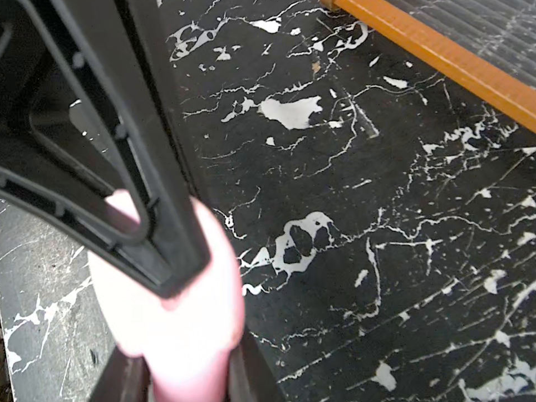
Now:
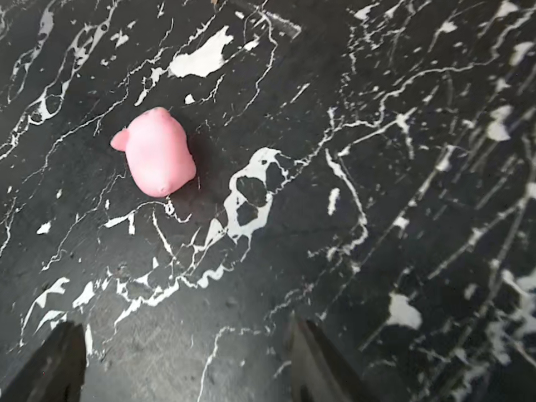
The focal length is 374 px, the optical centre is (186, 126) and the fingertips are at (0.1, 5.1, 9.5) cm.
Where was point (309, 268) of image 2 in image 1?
[327, 317]
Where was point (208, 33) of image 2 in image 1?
[302, 93]
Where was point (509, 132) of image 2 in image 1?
[498, 289]
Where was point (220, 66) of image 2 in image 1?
[304, 128]
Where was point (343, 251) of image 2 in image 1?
[356, 317]
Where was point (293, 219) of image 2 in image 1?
[327, 277]
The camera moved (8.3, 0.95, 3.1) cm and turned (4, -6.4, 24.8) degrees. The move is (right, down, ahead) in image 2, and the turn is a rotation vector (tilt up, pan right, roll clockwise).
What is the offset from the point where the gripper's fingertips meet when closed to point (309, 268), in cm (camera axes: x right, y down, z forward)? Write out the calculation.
Match in image 1: (327, 317)
Lens distortion: small
Corrected for the turn = (327, 317) rotated by (-4, 6.4, -24.8) degrees = (463, 269)
Disparity in x = 463 - 309 = 154 px
Pixels from centre = 463 - 186 = 277 px
Depth = (focal length × move right - pixels from centre × move ahead) / disparity = (374 × 8.3 - 277 × 3.1) / 154 = (3104.2 - 858.7) / 154 = 2245.5 / 154 = 14.6 cm
Right of the camera ≈ 4.8 cm
Down from the camera ≈ 5.1 cm
Offset = (right, down, depth) - fingertips = (4.8, 5.1, 14.6) - (0.1, 5.1, 9.5) = (4.7, 0.0, 5.1) cm
Between the fingers? no
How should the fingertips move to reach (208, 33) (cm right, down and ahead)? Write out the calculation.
Match in image 1: (302, 93)
Lens distortion: small
Corrected for the turn = (302, 93) rotated by (-4, 6.4, -24.8) degrees = (327, 62)
Disparity in x = 327 - 208 = 119 px
Pixels from centre = 327 - 186 = 141 px
Depth = (focal length × move right - pixels from centre × move ahead) / disparity = (374 × 8.3 - 141 × 3.1) / 119 = (3104.2 - 437.1) / 119 = 2667.1 / 119 = 22.4 cm
Right of the camera ≈ 1.3 cm
Down from the camera ≈ -5.2 cm
Offset = (right, down, depth) - fingertips = (1.3, -5.2, 22.4) - (0.1, 5.1, 9.5) = (1.2, -10.3, 12.9) cm
Between the fingers? no
